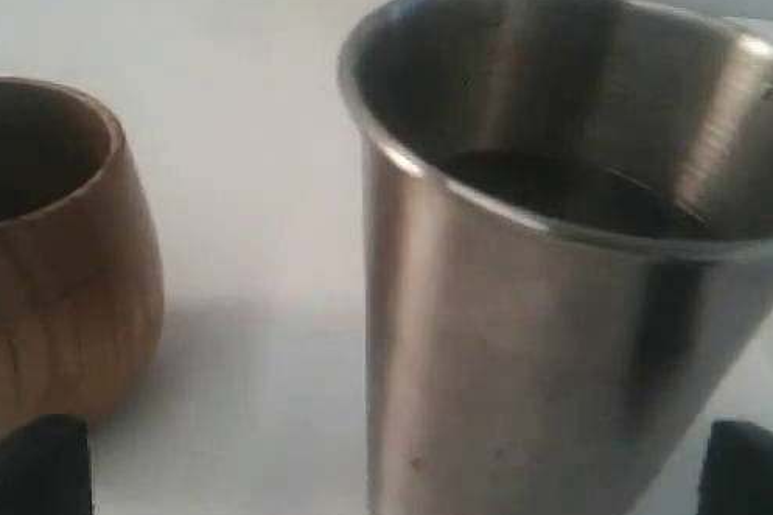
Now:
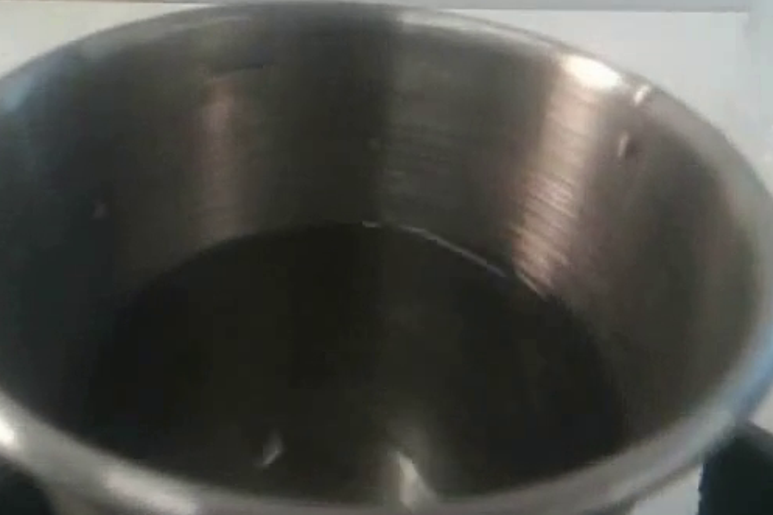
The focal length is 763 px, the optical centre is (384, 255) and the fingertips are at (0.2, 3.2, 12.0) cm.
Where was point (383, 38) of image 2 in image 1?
[612, 13]
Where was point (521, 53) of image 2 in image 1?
[708, 31]
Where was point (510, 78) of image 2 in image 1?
[697, 50]
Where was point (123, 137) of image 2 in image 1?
[442, 55]
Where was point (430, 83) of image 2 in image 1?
[638, 50]
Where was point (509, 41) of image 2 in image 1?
[701, 22]
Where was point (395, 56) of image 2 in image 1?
[618, 28]
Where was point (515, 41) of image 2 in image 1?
[705, 22]
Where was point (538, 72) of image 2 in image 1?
[717, 46]
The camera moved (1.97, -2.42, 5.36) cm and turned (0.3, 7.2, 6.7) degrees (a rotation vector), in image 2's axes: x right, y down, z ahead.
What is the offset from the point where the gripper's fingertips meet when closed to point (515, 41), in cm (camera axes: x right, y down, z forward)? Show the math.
Same point in image 1: (705, 22)
Lens distortion: too large to triangulate
Depth ≈ 11.1 cm
Right of the camera = (x − centre x) × depth / focal length = (515 − 384) × 11.1 / 763 = 1.9 cm
Down from the camera = (y − centre y) × depth / focal length = (41 − 255) × 11.1 / 763 = -3.1 cm
From the fingertips = (right, down, depth) − fingertips = (1.9, -3.1, 11.1) − (0.2, 3.2, 12.0) = (1.7, -6.3, -0.9) cm
Is that point where the fingertips would close? no
